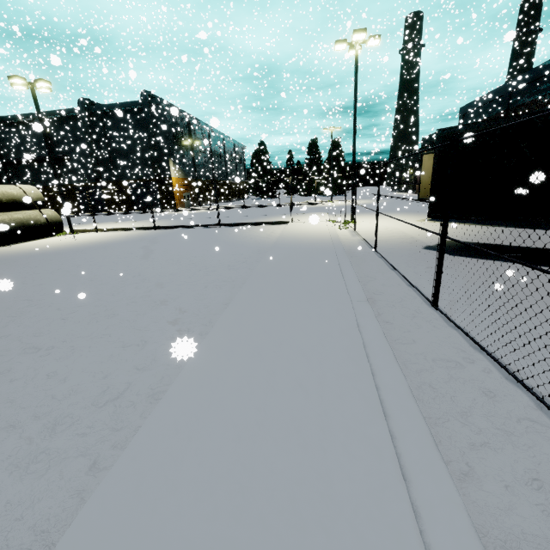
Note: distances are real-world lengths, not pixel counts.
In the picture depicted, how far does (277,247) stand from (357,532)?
9.83 meters

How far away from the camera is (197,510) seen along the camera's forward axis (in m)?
2.07

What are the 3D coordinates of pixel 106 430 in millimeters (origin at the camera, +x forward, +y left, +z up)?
(3014, 1841, -1709)

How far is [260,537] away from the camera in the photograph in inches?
74.2

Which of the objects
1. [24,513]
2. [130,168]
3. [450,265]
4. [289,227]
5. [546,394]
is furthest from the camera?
[130,168]

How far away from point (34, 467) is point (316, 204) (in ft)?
129

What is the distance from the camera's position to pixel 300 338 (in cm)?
434

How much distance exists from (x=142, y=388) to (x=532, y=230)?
1688 centimetres

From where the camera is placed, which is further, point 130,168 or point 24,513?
point 130,168

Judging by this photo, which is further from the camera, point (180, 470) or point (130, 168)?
point (130, 168)

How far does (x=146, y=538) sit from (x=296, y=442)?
1306mm

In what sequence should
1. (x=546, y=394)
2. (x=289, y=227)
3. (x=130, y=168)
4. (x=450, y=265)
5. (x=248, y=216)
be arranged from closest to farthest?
(x=546, y=394) < (x=450, y=265) < (x=289, y=227) < (x=248, y=216) < (x=130, y=168)

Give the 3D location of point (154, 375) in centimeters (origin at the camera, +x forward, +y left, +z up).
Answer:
(388, 170, -142)

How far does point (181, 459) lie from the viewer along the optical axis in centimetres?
247

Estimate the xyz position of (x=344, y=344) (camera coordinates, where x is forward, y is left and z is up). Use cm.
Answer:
(409, -103, -103)

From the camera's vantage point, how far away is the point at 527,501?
2133mm

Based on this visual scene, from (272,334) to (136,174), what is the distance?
160 feet

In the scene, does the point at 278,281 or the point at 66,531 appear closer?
the point at 66,531

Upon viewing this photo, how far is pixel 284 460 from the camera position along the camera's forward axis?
241 centimetres

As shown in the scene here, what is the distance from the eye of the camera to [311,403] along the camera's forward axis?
9.93 feet

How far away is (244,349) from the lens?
162 inches

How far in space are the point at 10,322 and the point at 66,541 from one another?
5926 mm

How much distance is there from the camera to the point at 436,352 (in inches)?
158
